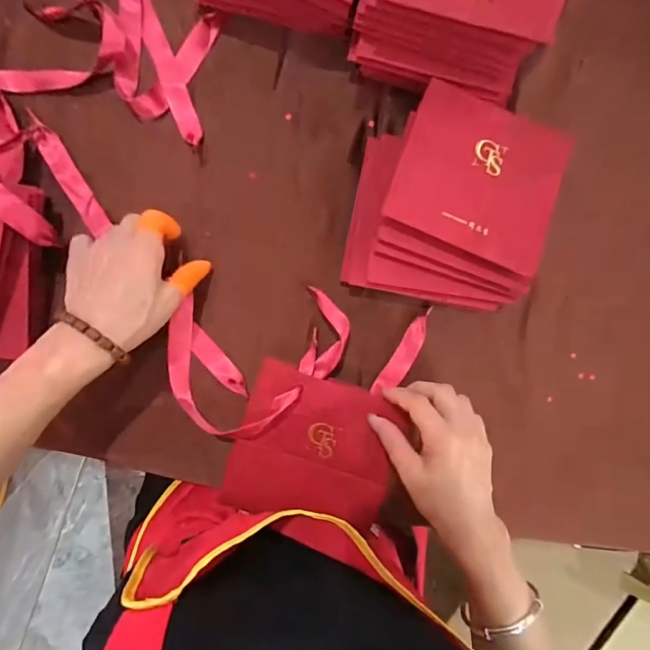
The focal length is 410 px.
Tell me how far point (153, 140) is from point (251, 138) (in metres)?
0.086

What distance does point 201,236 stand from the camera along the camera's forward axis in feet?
1.222

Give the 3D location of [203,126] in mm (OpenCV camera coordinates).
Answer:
(-109, -177, 373)

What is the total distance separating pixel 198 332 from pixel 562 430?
359mm

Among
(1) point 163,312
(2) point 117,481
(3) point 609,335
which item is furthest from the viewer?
(2) point 117,481

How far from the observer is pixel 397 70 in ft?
1.198

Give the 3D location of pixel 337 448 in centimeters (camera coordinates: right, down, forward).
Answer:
(1.1, 10.7, 35.1)

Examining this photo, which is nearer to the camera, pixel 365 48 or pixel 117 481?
pixel 365 48

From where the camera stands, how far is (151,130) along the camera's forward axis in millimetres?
369

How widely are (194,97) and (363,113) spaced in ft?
0.505

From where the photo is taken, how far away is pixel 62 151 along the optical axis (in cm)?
35.6

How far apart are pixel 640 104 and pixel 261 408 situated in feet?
1.669

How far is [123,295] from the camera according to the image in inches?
11.40

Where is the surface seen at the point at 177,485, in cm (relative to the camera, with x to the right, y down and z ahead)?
(-16.5, 18.0, 45.2)

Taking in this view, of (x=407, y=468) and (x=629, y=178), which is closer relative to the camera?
(x=407, y=468)

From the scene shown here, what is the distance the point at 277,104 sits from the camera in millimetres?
384

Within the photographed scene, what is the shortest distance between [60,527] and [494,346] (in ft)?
3.075

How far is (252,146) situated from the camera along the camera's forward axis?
0.380 metres

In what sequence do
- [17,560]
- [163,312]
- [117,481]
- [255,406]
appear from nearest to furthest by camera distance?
1. [163,312]
2. [255,406]
3. [117,481]
4. [17,560]

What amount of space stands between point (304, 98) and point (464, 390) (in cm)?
32.3

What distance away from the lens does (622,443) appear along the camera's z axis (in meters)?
0.394

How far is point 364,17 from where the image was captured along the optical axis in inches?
13.43

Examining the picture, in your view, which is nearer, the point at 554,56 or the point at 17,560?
the point at 554,56
